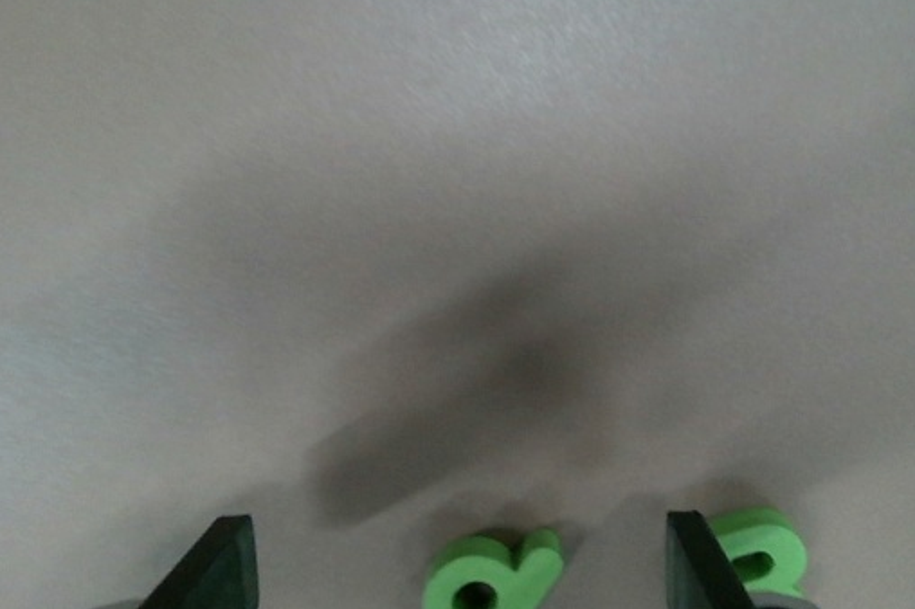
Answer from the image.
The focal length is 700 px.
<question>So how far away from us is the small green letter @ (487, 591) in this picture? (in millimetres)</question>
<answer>165 mm</answer>
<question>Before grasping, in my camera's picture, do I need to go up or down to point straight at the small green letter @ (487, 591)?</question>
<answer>down</answer>
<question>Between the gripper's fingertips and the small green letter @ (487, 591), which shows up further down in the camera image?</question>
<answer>the small green letter @ (487, 591)</answer>
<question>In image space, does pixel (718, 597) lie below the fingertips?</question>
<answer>yes</answer>
